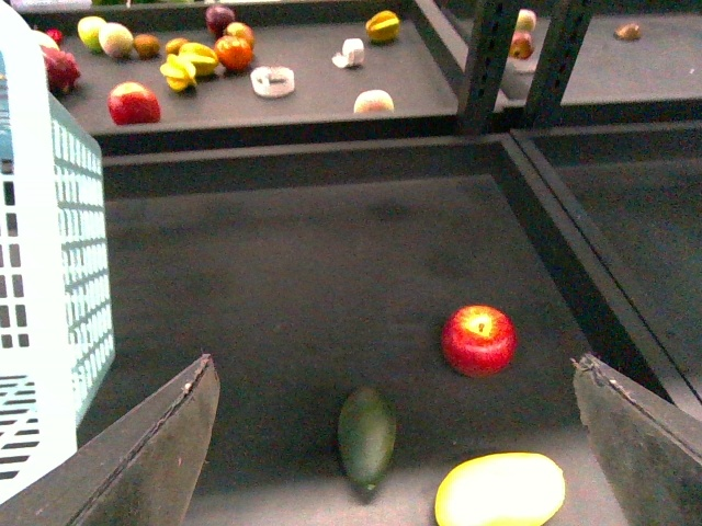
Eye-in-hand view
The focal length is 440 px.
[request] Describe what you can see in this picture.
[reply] A gripper's view shows a red, a dark green and a yellow item on a dark surface, with a white lattice-sided basket at the left and more colourful produce in the background.
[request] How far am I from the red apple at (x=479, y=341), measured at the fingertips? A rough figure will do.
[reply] around 397mm
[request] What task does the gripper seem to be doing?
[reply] It seems to be picking up or sorting fruit and vegetables.
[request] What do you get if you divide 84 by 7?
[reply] 12
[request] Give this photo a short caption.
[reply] Produce scattered across dark trays
